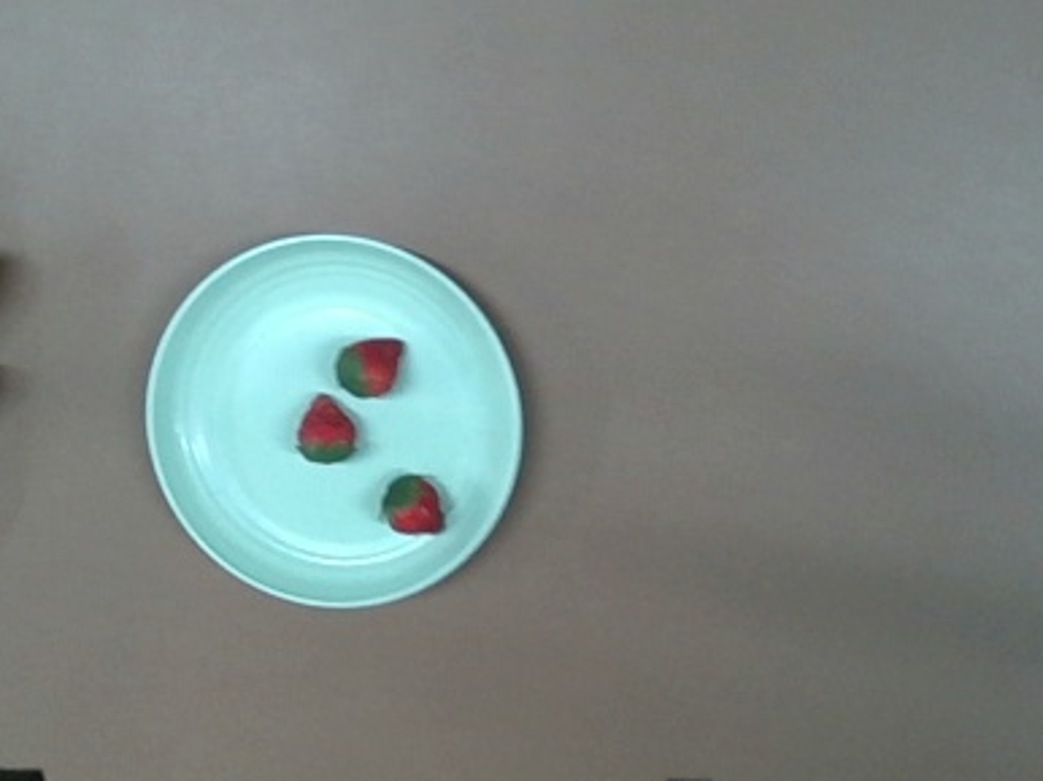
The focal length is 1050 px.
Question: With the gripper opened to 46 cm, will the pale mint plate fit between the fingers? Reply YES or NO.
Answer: YES

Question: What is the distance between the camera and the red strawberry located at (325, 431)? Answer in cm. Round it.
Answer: 54 cm

